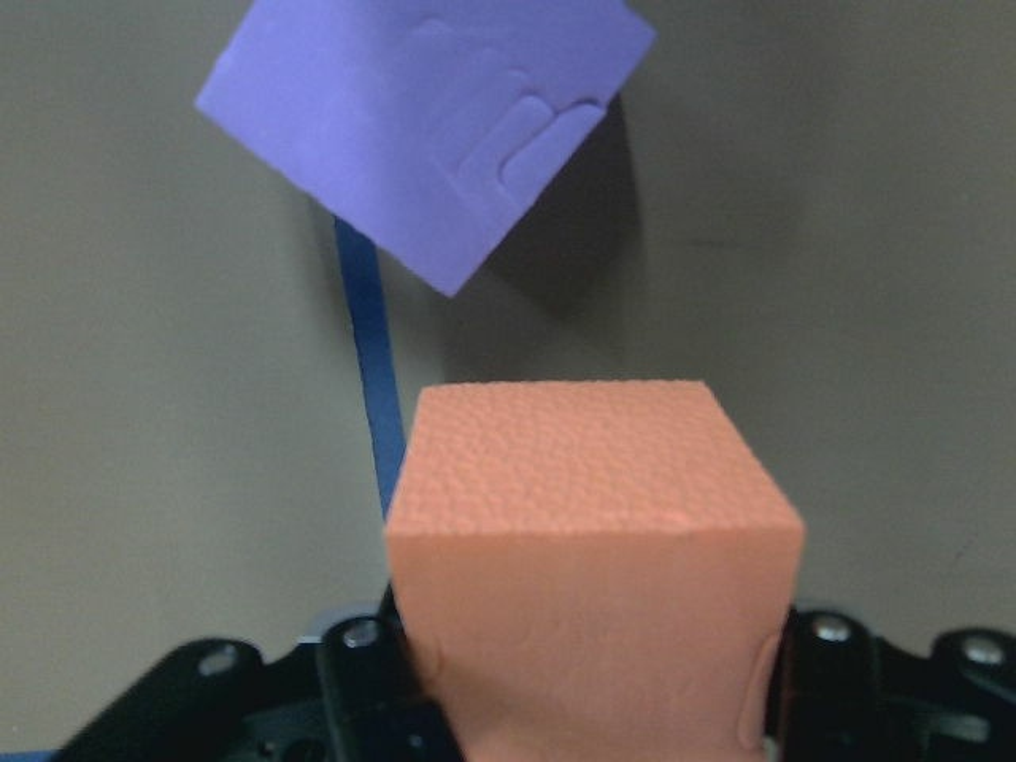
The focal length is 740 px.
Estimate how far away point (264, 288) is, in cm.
20.4
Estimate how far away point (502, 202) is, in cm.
14.0
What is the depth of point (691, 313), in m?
0.21
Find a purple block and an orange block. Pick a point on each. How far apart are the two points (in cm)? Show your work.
Purple block: pixel (424, 118), depth ≈ 13.5 cm
Orange block: pixel (594, 543), depth ≈ 10.5 cm
Gap across the image ≈ 7.6 cm
Depth gap = 13.5 − 10.5 = 3.0 cm
Straight-line distance = √(gap across the image² + depth gap²) = √(7.6² + 3.0²) = 8.2 cm
